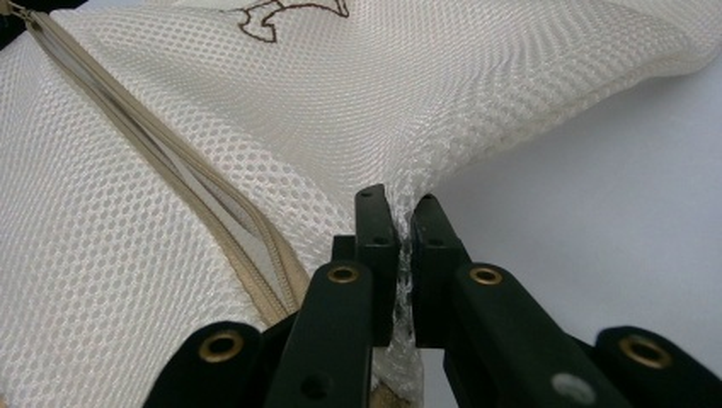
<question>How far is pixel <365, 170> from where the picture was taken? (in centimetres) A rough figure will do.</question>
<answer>about 18 centimetres</answer>
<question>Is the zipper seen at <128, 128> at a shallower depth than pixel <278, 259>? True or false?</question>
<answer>false</answer>
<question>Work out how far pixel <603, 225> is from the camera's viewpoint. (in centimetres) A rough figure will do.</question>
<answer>about 16 centimetres</answer>
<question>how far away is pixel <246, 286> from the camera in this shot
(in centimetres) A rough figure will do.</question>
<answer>about 11 centimetres</answer>
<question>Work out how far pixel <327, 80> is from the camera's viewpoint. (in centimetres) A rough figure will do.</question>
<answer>about 21 centimetres</answer>
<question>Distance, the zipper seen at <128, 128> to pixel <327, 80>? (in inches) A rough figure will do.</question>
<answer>about 4 inches</answer>
